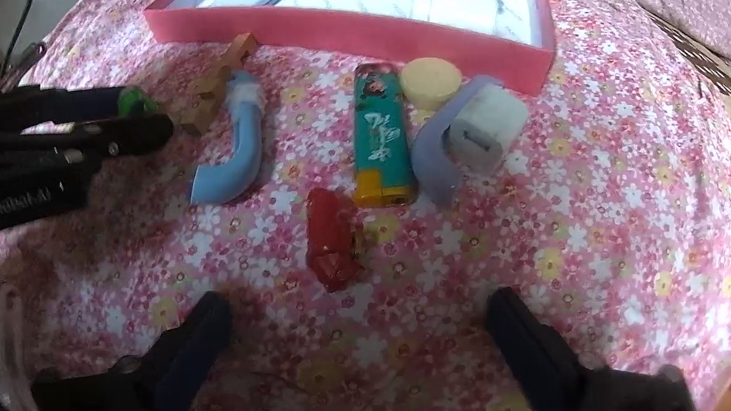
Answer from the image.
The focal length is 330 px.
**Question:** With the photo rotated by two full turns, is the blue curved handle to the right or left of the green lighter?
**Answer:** left

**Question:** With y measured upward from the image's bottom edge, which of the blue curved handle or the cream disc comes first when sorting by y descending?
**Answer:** the cream disc

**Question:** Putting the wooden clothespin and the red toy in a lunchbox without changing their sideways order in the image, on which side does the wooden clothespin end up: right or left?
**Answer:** left

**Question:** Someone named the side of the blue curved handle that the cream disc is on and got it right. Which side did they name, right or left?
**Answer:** right

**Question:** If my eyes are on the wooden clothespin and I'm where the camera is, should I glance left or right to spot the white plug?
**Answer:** right

